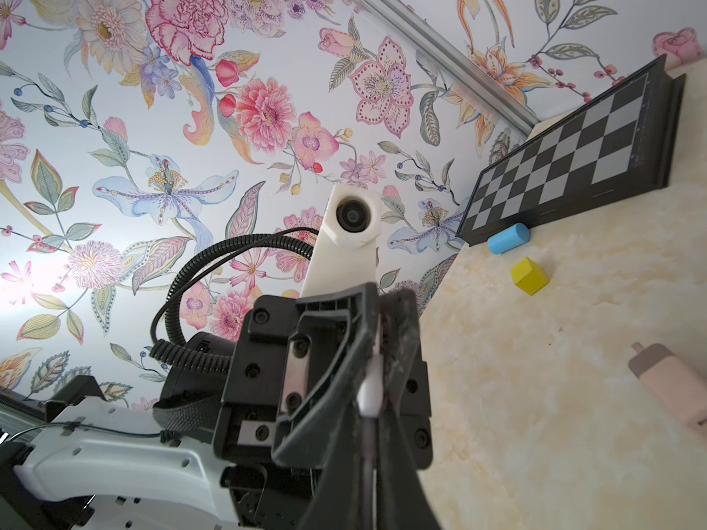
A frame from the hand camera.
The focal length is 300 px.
Operator: distance from camera to the white plug seen at (370, 398), in inches? Tell me briefly.
Robot: Looking through the camera, the white plug seen at (370, 398) is about 3.1 inches away.
Operator: what's the real distance the white plug seen at (370, 398) to point (436, 78)
Report lengths in inches. Tell me briefly.
Robot: The straight-line distance between the white plug seen at (370, 398) and point (436, 78) is 27.4 inches.
Operator: Find the distance between point (347, 490) and the camera. Report lengths in inches. Tell me briefly.
Robot: The z-distance from the camera to point (347, 490) is 2.6 inches.
